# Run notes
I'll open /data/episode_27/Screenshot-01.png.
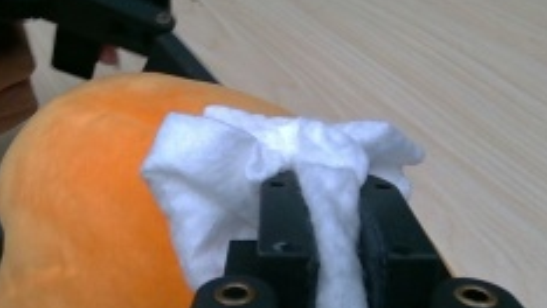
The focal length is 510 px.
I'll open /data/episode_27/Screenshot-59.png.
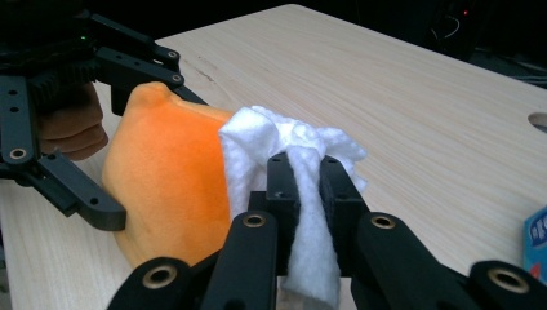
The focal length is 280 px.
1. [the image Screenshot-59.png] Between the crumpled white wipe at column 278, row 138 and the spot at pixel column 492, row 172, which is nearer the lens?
The crumpled white wipe at column 278, row 138
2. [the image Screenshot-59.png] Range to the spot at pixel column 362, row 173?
Approximately 0.274 m
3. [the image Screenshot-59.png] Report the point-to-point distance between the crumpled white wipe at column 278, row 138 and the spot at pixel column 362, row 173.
Approximately 0.182 m
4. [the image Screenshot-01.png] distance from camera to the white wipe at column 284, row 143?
Approximately 0.104 m
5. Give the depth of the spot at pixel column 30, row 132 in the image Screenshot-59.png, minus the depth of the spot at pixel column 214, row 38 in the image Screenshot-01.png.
-0.235 m
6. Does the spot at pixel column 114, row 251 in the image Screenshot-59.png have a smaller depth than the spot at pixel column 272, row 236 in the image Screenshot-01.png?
Nope
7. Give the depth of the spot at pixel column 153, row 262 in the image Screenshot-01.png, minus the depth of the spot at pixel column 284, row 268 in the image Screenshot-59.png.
0.023 m
